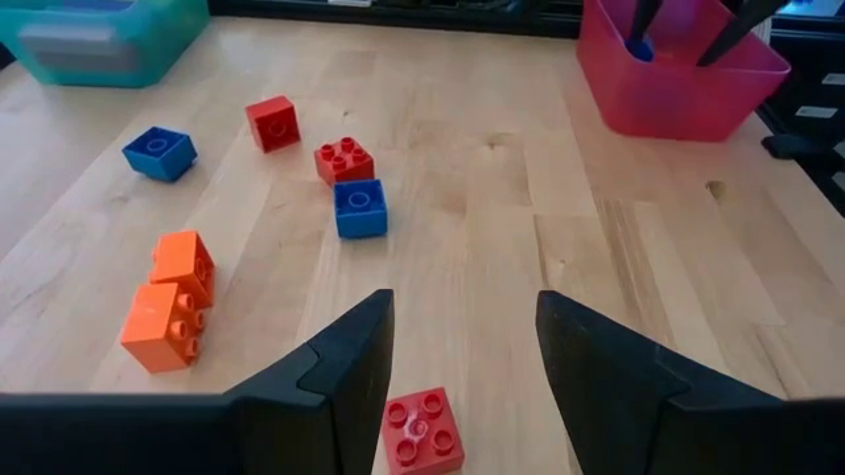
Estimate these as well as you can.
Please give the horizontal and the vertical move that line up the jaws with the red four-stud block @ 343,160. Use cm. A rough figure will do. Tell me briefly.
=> Slide 7 cm to the left and 1 cm up.
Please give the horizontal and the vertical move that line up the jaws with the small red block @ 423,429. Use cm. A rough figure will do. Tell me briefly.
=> Slide 1 cm to the left and 8 cm down.
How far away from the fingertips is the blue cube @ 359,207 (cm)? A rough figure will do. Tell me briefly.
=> 17 cm in a straight line.
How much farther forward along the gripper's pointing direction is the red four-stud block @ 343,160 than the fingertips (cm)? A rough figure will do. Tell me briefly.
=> About 20 cm.
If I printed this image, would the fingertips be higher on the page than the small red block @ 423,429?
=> Yes.
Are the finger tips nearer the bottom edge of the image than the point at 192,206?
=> Yes.
